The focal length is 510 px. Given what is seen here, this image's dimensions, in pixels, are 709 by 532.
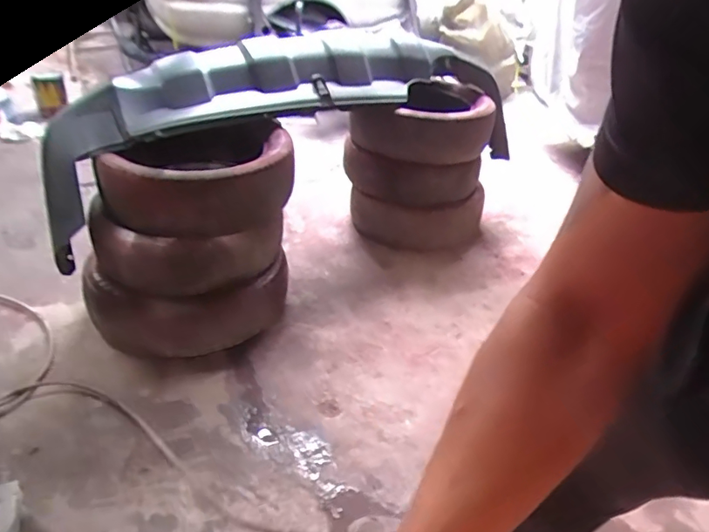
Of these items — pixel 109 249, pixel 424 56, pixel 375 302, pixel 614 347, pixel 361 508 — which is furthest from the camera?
pixel 424 56

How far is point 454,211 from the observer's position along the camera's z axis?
6.021ft

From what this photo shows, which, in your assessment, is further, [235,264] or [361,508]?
[235,264]

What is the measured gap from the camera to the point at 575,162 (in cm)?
253.9

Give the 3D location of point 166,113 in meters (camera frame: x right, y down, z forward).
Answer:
(-0.508, -0.410, 1.366)

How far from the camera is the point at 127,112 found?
1467 mm

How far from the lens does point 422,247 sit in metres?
1.813

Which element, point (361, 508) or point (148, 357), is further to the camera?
point (148, 357)

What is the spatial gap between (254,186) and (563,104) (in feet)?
5.905

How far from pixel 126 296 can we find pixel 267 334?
1.312 ft

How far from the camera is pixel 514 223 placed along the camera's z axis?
2.140m

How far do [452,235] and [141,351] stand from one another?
110.9cm

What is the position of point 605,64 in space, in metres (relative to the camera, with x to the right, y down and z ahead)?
(1.010, -0.812, 2.040)

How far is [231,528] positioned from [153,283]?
639 mm

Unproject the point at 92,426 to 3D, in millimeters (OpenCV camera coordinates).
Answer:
(-646, 395, 1252)

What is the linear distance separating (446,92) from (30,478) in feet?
5.780

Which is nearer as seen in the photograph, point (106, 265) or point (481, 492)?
point (481, 492)

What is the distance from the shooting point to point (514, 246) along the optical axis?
202.5cm

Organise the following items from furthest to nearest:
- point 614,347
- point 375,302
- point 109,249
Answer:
point 375,302
point 109,249
point 614,347

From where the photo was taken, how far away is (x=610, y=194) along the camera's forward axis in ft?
0.913

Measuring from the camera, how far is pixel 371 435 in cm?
126.7

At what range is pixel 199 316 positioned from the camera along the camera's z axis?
1373 millimetres

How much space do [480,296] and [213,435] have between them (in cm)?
95.2
